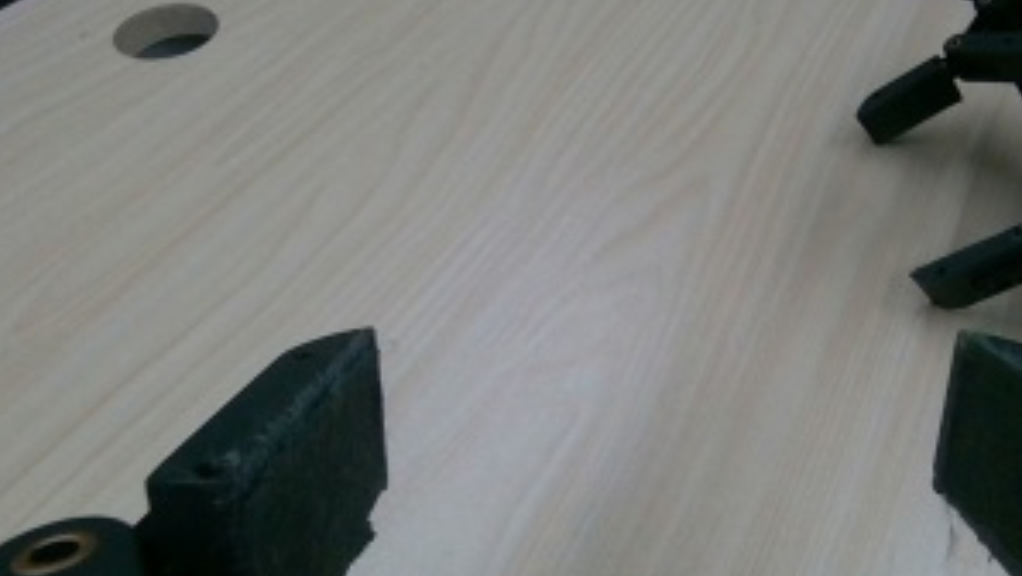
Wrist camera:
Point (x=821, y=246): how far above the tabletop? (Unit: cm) approx. 0.0cm
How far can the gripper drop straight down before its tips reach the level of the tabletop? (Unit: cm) approx. 12.8cm
